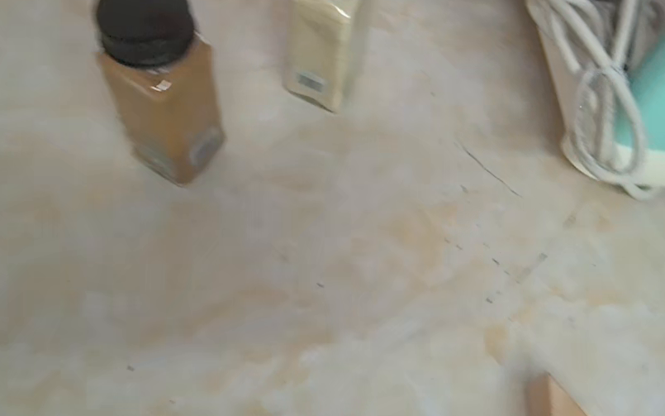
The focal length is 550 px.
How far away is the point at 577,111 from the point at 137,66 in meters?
0.229

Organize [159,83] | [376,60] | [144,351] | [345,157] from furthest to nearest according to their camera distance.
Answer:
1. [376,60]
2. [345,157]
3. [144,351]
4. [159,83]

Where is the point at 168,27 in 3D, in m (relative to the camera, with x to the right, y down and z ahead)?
(-0.072, -0.075, 0.254)

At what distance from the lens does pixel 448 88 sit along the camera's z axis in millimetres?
390

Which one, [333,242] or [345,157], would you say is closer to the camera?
[333,242]

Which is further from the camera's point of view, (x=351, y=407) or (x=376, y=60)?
(x=376, y=60)

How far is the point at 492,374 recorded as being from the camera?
299mm

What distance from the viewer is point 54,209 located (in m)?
0.322

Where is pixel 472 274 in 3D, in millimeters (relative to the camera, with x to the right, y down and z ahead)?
(86, 37, 326)

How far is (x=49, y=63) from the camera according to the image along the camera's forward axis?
367mm

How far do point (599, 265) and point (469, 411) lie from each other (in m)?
0.127

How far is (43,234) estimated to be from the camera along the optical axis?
1.031 ft

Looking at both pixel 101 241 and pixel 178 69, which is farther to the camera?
pixel 101 241

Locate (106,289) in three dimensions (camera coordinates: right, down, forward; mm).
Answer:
(-117, 40, 303)

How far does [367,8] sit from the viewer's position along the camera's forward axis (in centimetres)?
32.0

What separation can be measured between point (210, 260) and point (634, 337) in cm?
25.3

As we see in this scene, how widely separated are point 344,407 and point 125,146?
19.3 cm

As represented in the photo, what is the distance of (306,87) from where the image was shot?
0.357m

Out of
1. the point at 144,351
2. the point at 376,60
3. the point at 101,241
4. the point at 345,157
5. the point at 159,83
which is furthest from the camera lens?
the point at 376,60

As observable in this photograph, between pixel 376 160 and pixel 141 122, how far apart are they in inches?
5.54

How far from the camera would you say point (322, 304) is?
30.9cm

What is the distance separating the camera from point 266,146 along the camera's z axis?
0.353 metres

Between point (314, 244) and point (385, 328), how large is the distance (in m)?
0.062
